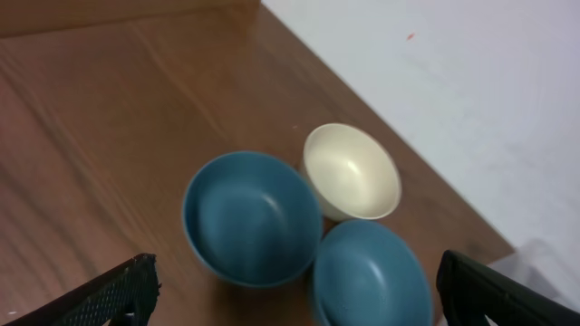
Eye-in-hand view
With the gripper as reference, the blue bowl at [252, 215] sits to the left.
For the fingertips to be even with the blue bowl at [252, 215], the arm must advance 26 cm.
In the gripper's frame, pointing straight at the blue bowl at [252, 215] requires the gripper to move down.
